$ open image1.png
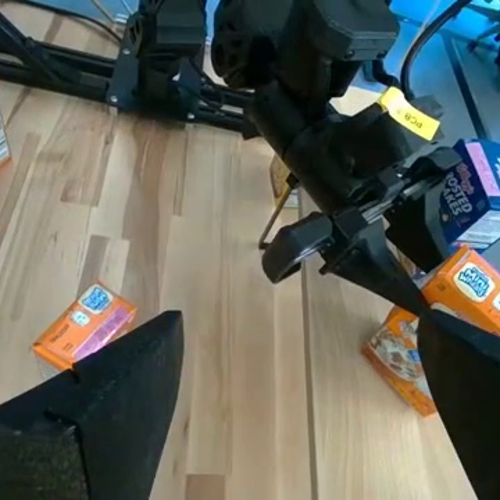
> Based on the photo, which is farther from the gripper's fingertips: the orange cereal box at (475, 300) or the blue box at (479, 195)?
The blue box.
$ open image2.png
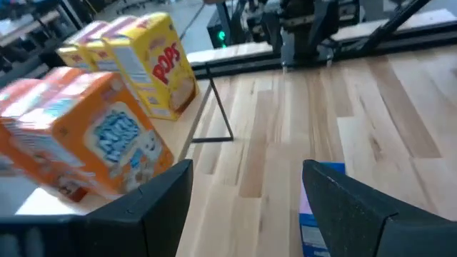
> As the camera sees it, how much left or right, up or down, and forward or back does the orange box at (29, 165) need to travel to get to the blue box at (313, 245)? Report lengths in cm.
Right by 27.7 centimetres, down by 8.7 centimetres, forward by 2.2 centimetres.
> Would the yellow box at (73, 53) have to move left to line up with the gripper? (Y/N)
N.
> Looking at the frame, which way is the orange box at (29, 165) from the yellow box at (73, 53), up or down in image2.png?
Down.
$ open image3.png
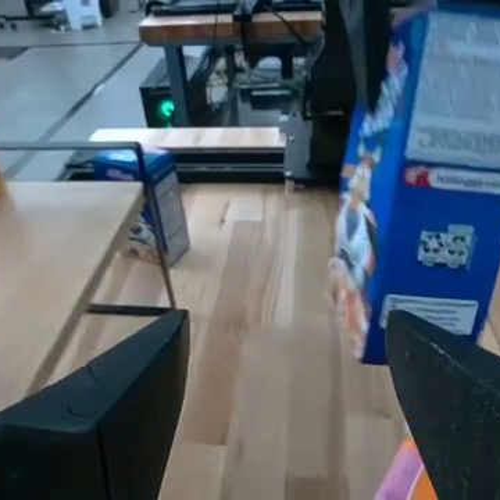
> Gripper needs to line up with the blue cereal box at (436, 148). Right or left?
Right.
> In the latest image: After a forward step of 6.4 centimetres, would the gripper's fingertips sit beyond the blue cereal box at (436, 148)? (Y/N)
Y.
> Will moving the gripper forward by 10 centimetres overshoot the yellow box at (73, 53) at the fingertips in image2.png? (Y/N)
N.
